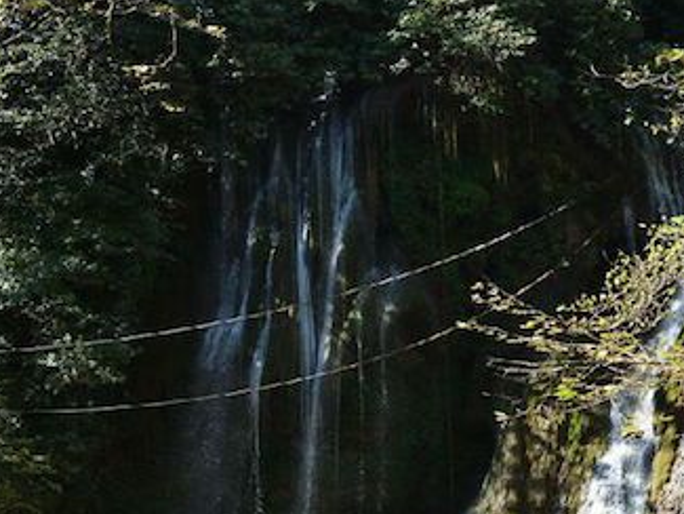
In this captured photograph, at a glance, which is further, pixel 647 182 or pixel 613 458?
pixel 647 182

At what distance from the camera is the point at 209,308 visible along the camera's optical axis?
15.7 m

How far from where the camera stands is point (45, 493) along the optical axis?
13.5 m

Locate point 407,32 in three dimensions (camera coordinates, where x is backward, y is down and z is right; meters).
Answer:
(-16.45, -3.21, 0.95)

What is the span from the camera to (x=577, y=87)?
17308 mm

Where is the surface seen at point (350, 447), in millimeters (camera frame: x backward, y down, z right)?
(-15260, 2590, 116)

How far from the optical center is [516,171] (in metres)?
17.4

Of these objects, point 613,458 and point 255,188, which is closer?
point 613,458

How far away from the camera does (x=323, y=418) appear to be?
1525 cm

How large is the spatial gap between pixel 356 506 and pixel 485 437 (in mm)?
2197

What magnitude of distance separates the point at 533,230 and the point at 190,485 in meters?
6.28

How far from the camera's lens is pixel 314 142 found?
16887mm

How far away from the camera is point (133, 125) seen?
14.9m

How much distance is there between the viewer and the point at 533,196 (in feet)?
56.4

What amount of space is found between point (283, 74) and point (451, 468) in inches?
236

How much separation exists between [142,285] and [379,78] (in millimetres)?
4901

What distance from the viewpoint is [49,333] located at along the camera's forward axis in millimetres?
13611

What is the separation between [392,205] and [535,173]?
2404 millimetres

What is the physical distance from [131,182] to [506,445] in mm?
6018

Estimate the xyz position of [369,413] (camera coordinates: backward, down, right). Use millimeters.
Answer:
(-15419, 2153, 377)
